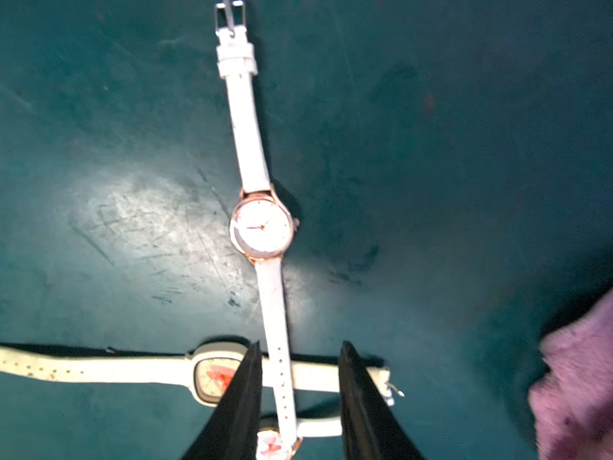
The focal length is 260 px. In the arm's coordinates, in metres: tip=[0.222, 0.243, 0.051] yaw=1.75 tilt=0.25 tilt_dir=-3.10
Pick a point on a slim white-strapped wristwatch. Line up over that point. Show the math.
Slim white-strapped wristwatch: pixel (263, 227)
Where the gripper would land: (293, 298)
Error right in the picture ≈ -0.015 m
Error up in the picture ≈ 0.039 m
Picture right, in the arm's axes = (cos(yaw), sin(yaw)) = (cos(1.75), sin(1.75)) = (-0.178, 0.984)
Picture up, in the arm's axes = (-sin(yaw), cos(yaw)) = (-0.984, -0.178)
Move = error right × picture right + error up × picture up = -0.015 × (-0.178, 0.984) + 0.039 × (-0.984, -0.178) = (-0.036, -0.022) m
New position = tip + move = (0.222, 0.243) + (-0.036, -0.022) = (0.186, 0.221) m
Length of the move = √((-0.036)² + (-0.022)²) = 0.042 m
Lined up before moving (within 0.02 m)? 0.042 ≥ 0.02, so no
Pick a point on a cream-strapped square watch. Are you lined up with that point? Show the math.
Cream-strapped square watch: pixel (87, 368)
Where the gripper would land: (293, 298)
Error right in the picture ≈ -0.113 m
Error up in the picture ≈ -0.037 m
Picture right, in the arm's axes = (cos(yaw), sin(yaw)) = (cos(1.75), sin(1.75)) = (-0.178, 0.984)
Picture up, in the arm's axes = (-sin(yaw), cos(yaw)) = (-0.984, -0.178)
Move = error right × picture right + error up × picture up = -0.113 × (-0.178, 0.984) + (-0.037) × (-0.984, -0.178) = (0.057, -0.105) m
New position = tip + move = (0.222, 0.243) + (0.057, -0.105) = (0.279, 0.138) m
Length of the move = √(0.057² + (-0.105)²) = 0.119 m
Lined up (within 0.02 m)? 0.119 ≥ 0.02, so no
